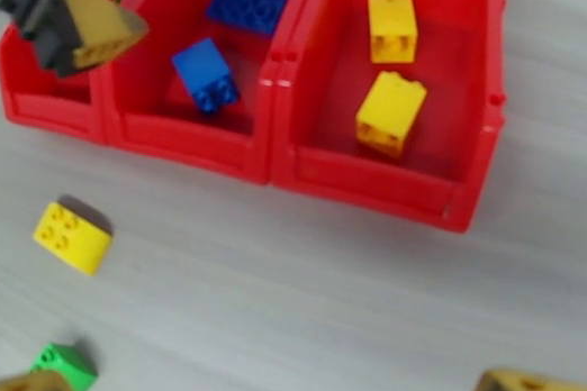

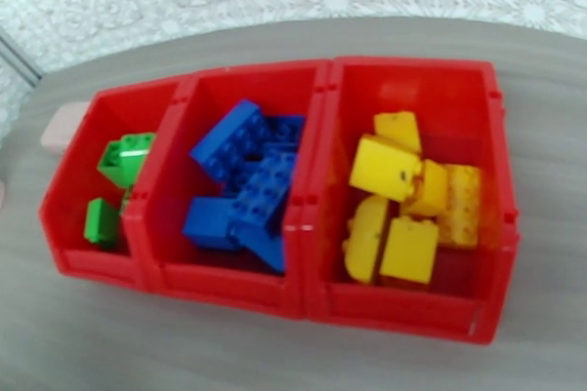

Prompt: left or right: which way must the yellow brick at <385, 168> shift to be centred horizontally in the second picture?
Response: Left

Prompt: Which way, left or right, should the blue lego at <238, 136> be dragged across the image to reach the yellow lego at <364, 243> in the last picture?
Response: Right

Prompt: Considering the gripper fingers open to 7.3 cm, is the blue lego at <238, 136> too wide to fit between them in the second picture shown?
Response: Nope

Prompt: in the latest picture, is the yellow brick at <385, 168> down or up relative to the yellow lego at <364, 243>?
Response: Up

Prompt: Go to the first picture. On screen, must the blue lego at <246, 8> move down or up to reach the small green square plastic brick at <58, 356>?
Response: Down

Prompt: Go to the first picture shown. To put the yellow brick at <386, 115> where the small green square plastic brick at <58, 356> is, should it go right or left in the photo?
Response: Left

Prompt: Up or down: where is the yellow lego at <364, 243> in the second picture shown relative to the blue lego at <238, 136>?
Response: Down

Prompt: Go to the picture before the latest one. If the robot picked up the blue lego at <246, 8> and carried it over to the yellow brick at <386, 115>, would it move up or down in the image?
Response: Down

